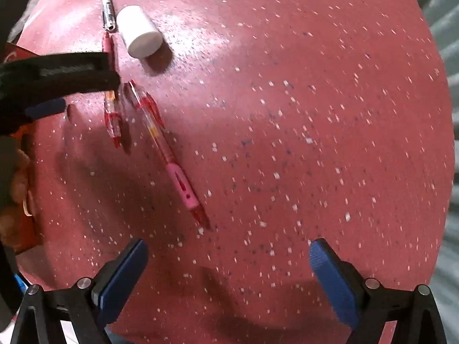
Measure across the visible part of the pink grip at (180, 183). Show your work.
Physical size ≈ 4.2 cm
Edges: (170, 163), (194, 208)
Size in pixels = √((194 - 170)² + (208 - 163)²) = 51 px
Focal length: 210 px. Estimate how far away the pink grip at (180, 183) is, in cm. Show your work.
Depth = focal length × physical size / size in pixels = 210 × 4.2 / 51 = 17.3 cm
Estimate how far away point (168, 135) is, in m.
0.168
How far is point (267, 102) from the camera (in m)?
0.155
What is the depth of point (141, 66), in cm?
16.5
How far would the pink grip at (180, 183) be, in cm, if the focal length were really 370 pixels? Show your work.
Depth = focal length × physical size / size in pixels = 370 × 4.2 / 51 = 30.5 cm
